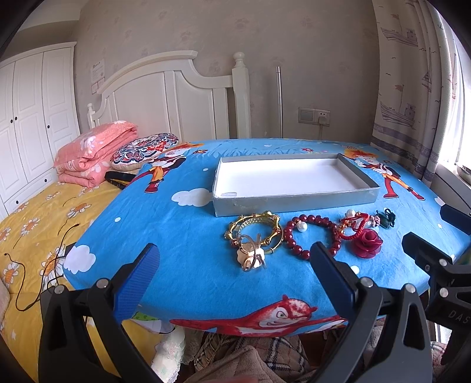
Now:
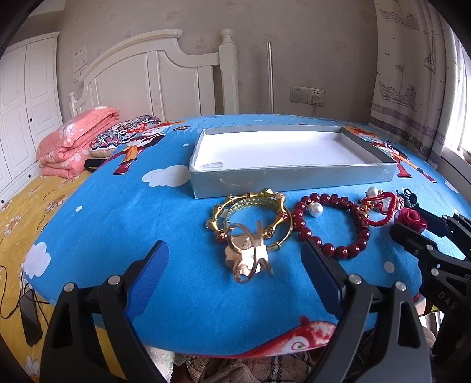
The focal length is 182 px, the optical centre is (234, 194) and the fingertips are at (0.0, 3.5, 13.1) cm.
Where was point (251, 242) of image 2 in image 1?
[253, 247]
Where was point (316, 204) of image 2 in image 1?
[302, 223]
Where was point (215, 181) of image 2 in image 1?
[231, 205]
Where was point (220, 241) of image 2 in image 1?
[234, 246]
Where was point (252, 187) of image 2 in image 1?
[257, 209]
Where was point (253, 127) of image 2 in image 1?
[262, 156]
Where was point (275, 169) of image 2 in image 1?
[274, 197]
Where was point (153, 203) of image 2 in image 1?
[183, 219]
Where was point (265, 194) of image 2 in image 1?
[266, 215]
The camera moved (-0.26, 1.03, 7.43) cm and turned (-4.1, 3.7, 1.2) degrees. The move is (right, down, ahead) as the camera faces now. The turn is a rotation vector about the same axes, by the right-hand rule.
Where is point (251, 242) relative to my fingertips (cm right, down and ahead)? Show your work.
Match in image 1: (253, 247)
Lens distortion: small
Without the rotation = (253, 247) rotated by (4.1, -3.7, -1.2) degrees = (242, 233)
Disparity in x = 242 − 251 = -9 px, too small to triangulate
Estimated depth ≈ 11.8 cm
Right of the camera = (x − centre x) × depth ÷ focal length = (251 − 234) × 11.8 ÷ 182 = 1.1 cm
Down from the camera = (y − centre y) × depth ÷ focal length = (242 − 194) × 11.8 ÷ 182 = 3.1 cm
Offset = (right, down, depth) − fingertips = (1.1, 3.1, 11.8) − (0.0, 3.5, 13.1) = (1.1, -0.4, -1.3) cm
Between the fingers? yes
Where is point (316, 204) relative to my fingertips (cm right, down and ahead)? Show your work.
Match in image 1: (302, 223)
Lens distortion: small
Without the rotation = (302, 223) rotated by (4.1, -3.7, -1.2) degrees = (289, 208)
Disparity in x = 289 − 316 = -27 px
Pixels from centre = 289 − 234 = 55 px
Depth = (focal length × move right − pixels from centre × move ahead) ÷ disparity = (182 × (-0.26) − 55 × 7.43) ÷ (-27) = (-47.32 − 408.65) ÷ (-27) = -455.97 ÷ (-27) = 16.9 cm
Right of the camera ≈ 8.1 cm
Down from the camera ≈ 1.1 cm
Offset = (right, down, depth) − fingertips = (8.1, 1.1, 16.9) − (0.0, 3.5, 13.1) = (8.1, -2.4, 3.8) cm
Between the fingers? no
